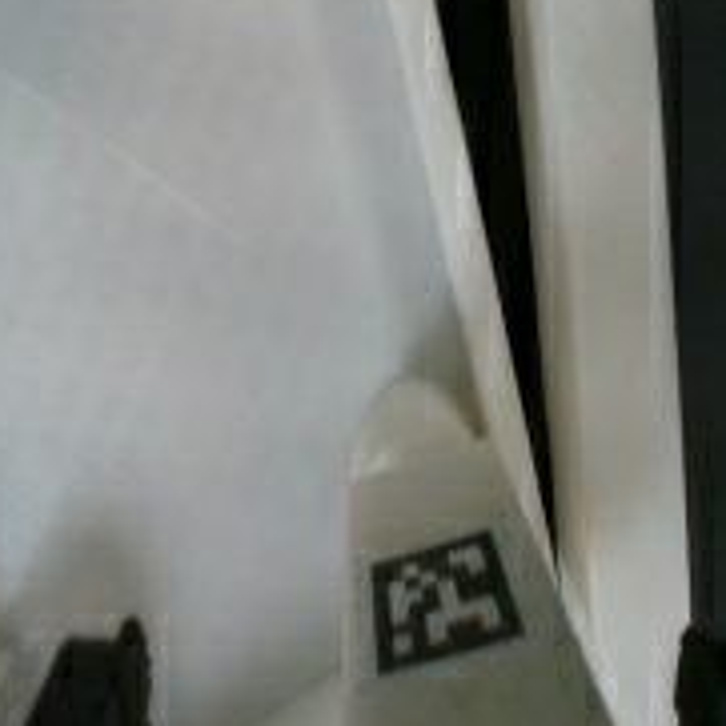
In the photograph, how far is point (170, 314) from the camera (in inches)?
6.26

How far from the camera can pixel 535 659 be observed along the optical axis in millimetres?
86

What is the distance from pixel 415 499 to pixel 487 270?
0.050 metres

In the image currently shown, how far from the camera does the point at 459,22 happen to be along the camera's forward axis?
150 millimetres

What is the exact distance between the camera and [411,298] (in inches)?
6.20

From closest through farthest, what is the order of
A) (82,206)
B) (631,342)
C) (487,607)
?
(487,607) < (631,342) < (82,206)

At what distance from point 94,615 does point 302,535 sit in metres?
0.057

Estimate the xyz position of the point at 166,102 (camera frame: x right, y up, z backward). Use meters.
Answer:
(-0.047, 0.035, -0.153)

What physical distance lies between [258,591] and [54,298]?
0.066 metres

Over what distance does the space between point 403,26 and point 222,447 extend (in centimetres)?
7.4

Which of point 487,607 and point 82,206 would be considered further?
point 82,206

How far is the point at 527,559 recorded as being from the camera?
10.2 centimetres

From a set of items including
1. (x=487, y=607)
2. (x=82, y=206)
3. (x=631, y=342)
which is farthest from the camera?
(x=82, y=206)

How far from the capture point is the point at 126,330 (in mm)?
160

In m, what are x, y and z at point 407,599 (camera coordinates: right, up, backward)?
(0.007, -0.021, -0.099)

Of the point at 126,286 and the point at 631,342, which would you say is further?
the point at 126,286

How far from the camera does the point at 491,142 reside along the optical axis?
153 mm

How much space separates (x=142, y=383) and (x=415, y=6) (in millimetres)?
86

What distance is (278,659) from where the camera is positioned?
16.9 centimetres

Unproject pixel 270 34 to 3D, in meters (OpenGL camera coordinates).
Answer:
(-0.022, 0.044, -0.151)

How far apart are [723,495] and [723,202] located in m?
0.043

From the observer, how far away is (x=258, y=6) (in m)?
0.150
